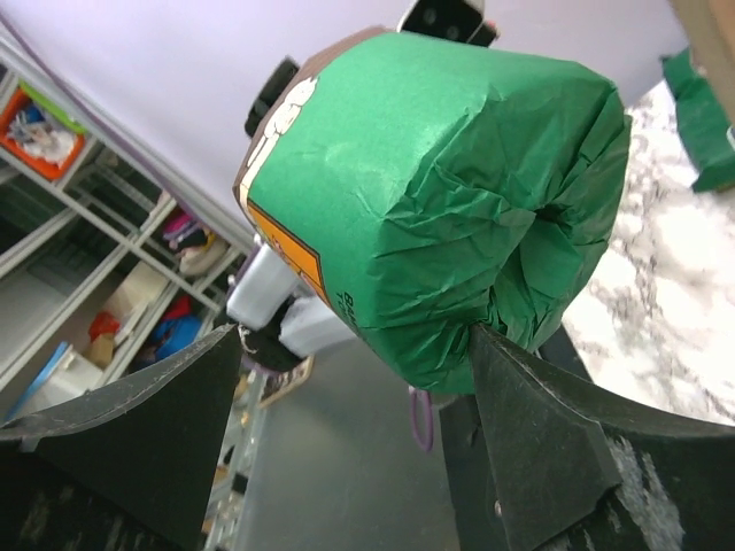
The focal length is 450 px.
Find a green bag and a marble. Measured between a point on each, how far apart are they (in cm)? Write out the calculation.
Green bag: pixel (434, 180), depth ≈ 10.6 cm
Marble: pixel (649, 326), depth ≈ 38.7 cm
Gap in the image plane ≈ 23.5 cm
Depth gap = 38.7 - 10.6 = 28.1 cm
Distance = sqrt(gap in the image plane^2 + depth gap^2) = sqrt(23.5^2 + 28.1^2) = 36.6 cm
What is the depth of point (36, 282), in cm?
221.8
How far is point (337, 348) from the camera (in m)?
0.796
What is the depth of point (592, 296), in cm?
45.3
